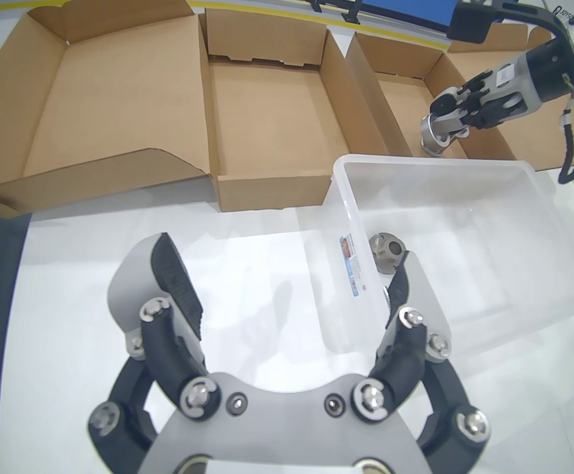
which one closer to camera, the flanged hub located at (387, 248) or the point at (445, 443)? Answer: The point at (445, 443).
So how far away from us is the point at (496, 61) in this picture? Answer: 457 millimeters.
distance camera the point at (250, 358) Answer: 231 millimeters.
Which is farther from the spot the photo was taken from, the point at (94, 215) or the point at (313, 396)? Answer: The point at (94, 215).
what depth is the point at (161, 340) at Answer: 72 millimeters.
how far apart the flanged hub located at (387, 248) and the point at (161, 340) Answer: 284 millimeters.
